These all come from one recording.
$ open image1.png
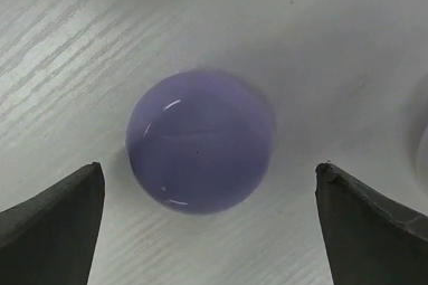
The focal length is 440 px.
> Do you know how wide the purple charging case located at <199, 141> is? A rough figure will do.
The width of the purple charging case located at <199, 141> is 2 inches.
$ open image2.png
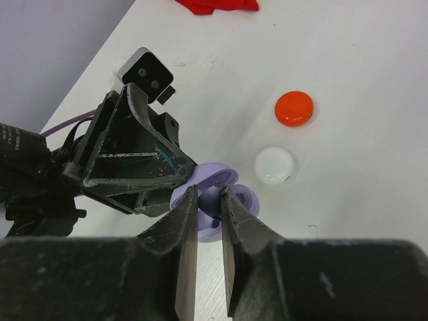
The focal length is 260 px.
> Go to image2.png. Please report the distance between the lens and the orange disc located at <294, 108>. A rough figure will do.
Measured from the camera, the orange disc located at <294, 108> is 13 inches away.
